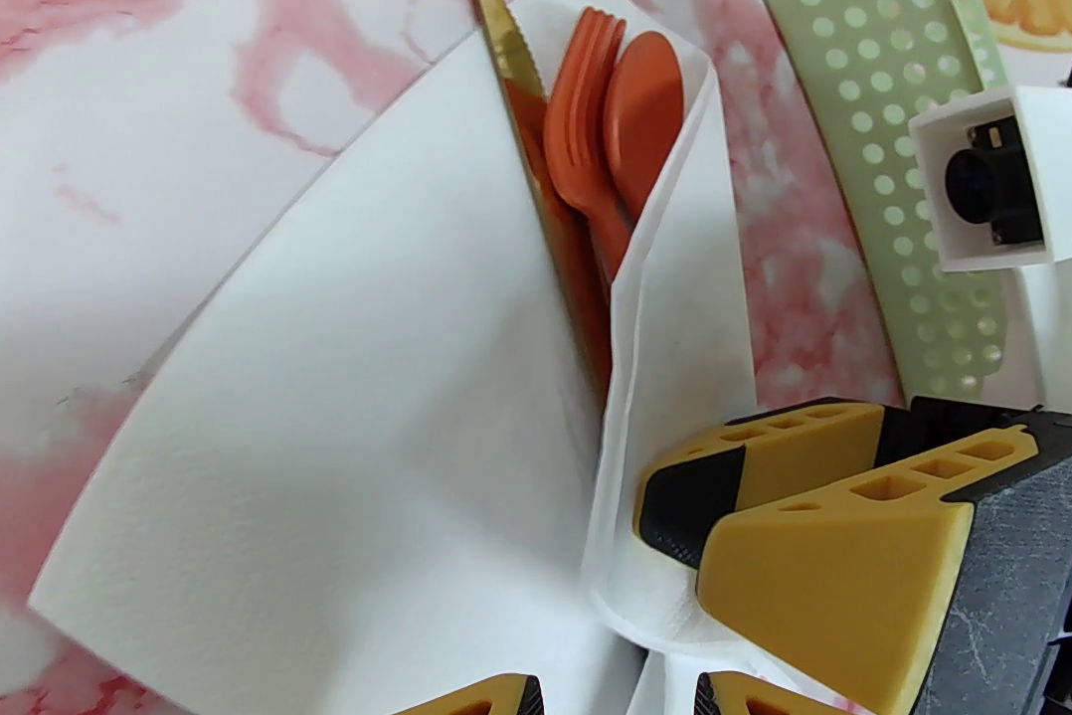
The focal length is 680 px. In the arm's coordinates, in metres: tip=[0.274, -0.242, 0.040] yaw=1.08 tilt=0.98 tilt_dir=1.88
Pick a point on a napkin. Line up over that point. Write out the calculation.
Napkin: pixel (345, 452)
Going straight down, the gripper lands at: (443, 634)
Offset right in the image ≈ -0.020 m
Offset up in the image ≈ 0.033 m
Image right, in the arm's axes = (cos(yaw), sin(yaw)) = (cos(1.08), sin(1.08)) = (0.471, 0.882)
Image up, in the arm's axes = (-sin(yaw), cos(yaw)) = (-0.882, 0.471)
Move = offset right * image right + offset up * image up = -0.020 * (0.471, 0.882) + 0.033 * (-0.882, 0.471) = (-0.039, -0.002) m
Target = tip + move = (0.274, -0.242) + (-0.039, -0.002) = (0.235, -0.244) m
Length of the move = sqrt((-0.039)^2 + (-0.002)^2) = 0.039 m
Lined up before moving (within 0.02 m)? 0.039 >= 0.02, so no
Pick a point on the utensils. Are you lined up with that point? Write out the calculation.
Utensils: pixel (615, 115)
Going straight down, the gripper lands at: (443, 634)
Offset right in the image ≈ 0.032 m
Offset up in the image ≈ 0.112 m
Image right, in the arm's axes = (cos(yaw), sin(yaw)) = (cos(1.08), sin(1.08)) = (0.471, 0.882)
Image up, in the arm's axes = (-sin(yaw), cos(yaw)) = (-0.882, 0.471)
Move = offset right * image right + offset up * image up = 0.032 * (0.471, 0.882) + 0.112 * (-0.882, 0.471) = (-0.084, 0.081) m
Target = tip + move = (0.274, -0.242) + (-0.084, 0.081) = (0.190, -0.161) m
Length of the move = sqrt((-0.084)^2 + 0.081^2) = 0.117 m
Lined up (within 0.02 m)? 0.117 >= 0.02, so no
